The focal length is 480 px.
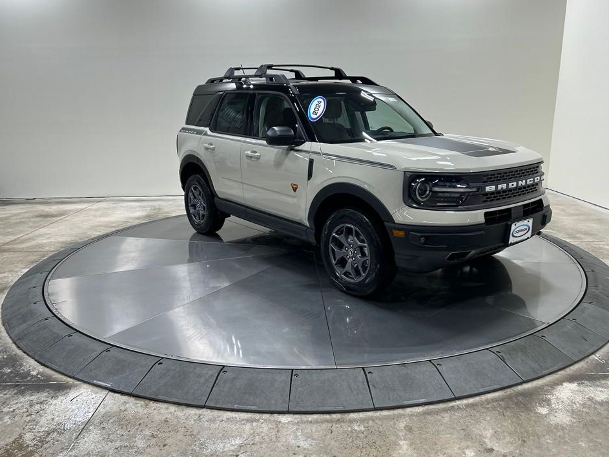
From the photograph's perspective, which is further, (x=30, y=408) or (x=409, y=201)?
(x=409, y=201)

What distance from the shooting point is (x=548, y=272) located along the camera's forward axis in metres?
4.45

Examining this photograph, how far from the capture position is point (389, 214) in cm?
346

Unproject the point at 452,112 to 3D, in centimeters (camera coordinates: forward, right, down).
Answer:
(838, 259, -202)

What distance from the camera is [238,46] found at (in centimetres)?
826

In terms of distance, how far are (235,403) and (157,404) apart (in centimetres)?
45

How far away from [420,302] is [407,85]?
5452 millimetres

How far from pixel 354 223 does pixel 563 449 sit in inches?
79.8

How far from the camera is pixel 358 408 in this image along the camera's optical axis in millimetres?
2590

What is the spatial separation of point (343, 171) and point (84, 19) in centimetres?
672

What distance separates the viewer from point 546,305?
12.3 feet

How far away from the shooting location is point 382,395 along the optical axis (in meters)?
2.69

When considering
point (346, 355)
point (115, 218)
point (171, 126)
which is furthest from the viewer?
point (171, 126)

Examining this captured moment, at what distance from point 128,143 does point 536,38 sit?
732 cm

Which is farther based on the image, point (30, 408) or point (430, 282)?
point (430, 282)

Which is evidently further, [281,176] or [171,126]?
[171,126]

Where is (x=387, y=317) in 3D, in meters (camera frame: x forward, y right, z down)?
(3.59, 0.63, 0.67)

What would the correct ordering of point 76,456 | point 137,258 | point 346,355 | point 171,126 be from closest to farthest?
point 76,456
point 346,355
point 137,258
point 171,126

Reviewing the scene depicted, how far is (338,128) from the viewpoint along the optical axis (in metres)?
4.16

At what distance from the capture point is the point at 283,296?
404 centimetres

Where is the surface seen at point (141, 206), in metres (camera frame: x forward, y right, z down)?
(8.10, -2.74, -0.37)

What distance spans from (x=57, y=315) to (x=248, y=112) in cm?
255

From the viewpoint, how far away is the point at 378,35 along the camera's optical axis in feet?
26.5
